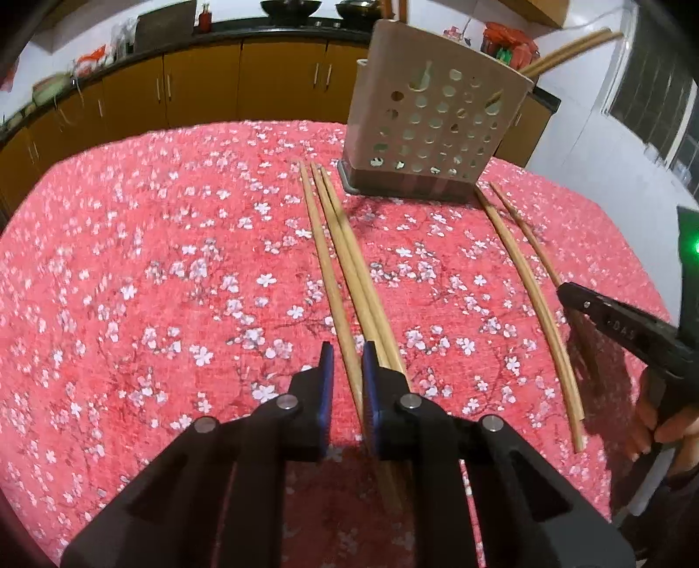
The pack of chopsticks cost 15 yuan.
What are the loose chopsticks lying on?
They are lying on the pink floral table covering.

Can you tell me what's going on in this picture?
A gripper reaches toward wooden chopsticks lying on a table with a pink floral covering, with a holder full of holes nearby, a second gripper held by a hand on the right, and a kitchen counter behind.

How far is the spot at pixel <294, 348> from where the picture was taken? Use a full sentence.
Looking through the camera, the spot at pixel <294, 348> is about 5.1 in away.

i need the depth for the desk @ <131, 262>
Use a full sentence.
The desk @ <131, 262> has a depth from the camera of 5.4 in.

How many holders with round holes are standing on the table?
There is one.

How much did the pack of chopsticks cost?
15 yuan

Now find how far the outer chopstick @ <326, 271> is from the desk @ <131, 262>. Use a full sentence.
As the crow flies, the desk @ <131, 262> to the outer chopstick @ <326, 271> is 5.3 in.

